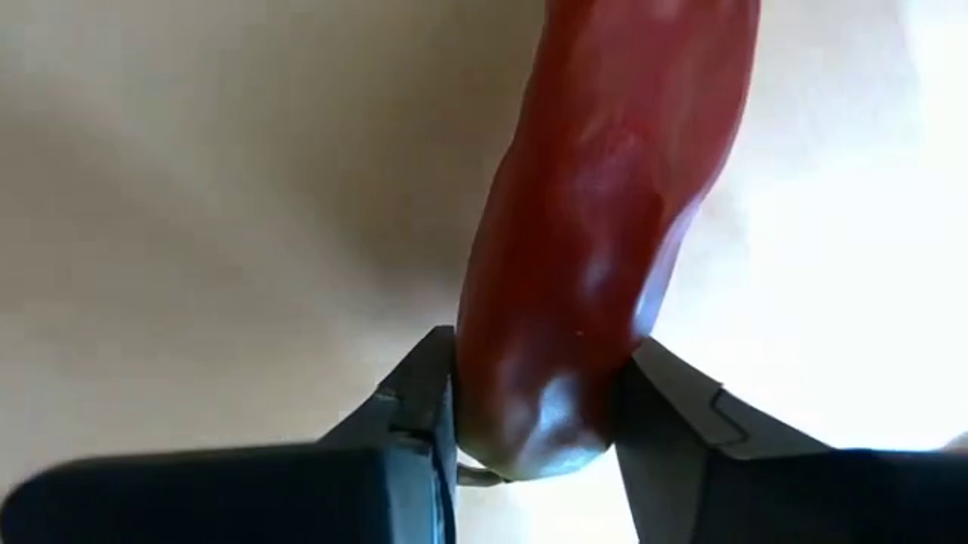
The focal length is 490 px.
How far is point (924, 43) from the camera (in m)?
0.106
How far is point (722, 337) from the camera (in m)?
0.134
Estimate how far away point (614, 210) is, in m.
0.076
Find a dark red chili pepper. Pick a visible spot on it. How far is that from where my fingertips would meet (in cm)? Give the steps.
Where the fingertips would meet: pixel (530, 354), depth ≈ 10.9 cm
Dark red chili pepper: pixel (640, 77), depth ≈ 7.0 cm
Forward = object depth − fingertip depth = 7.0 − 10.9 = -3.9 cm
Right of the fingertips ≈ 1.2 cm
Down from the fingertips ≈ -4.6 cm
Distance = √(forward² + right² + down²) = √((-3.9)² + 1.2² + (-4.6)²) = 6.1 cm
